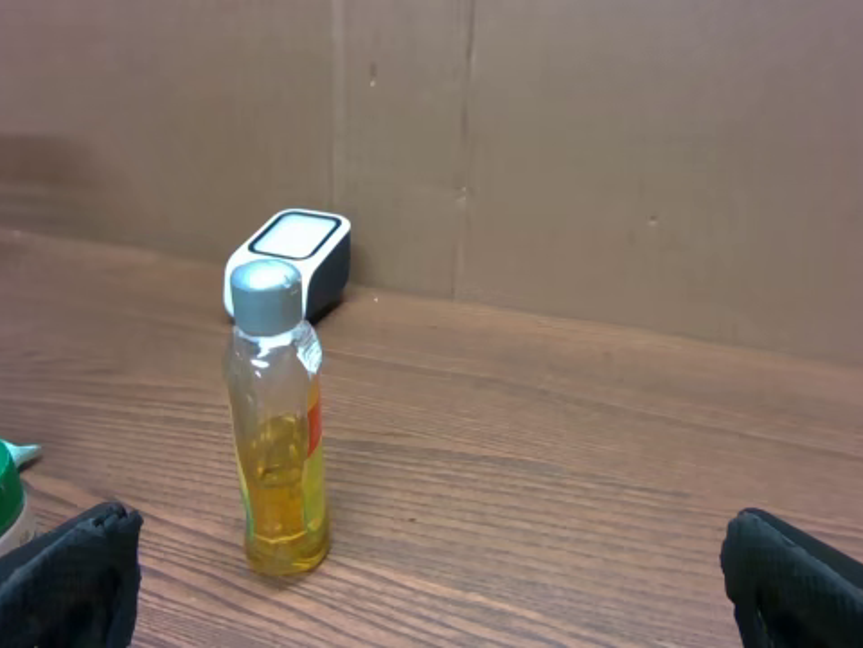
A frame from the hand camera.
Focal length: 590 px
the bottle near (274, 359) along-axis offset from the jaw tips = 15.7 centimeters
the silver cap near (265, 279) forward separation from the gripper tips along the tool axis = 16.5 centimeters
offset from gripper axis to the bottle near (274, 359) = left by 7.8 centimeters; down by 5.2 centimeters
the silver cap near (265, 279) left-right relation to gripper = left
